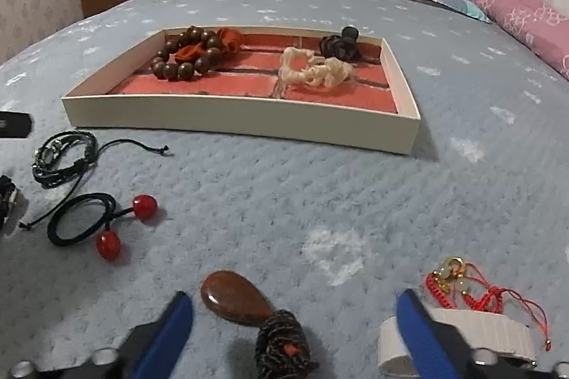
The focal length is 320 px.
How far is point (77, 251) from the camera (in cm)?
16.1
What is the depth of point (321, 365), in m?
0.128
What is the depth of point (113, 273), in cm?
15.4
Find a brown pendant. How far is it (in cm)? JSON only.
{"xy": [234, 296], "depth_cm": 14.3}
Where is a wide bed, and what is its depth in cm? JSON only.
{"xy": [271, 199], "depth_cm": 20.0}
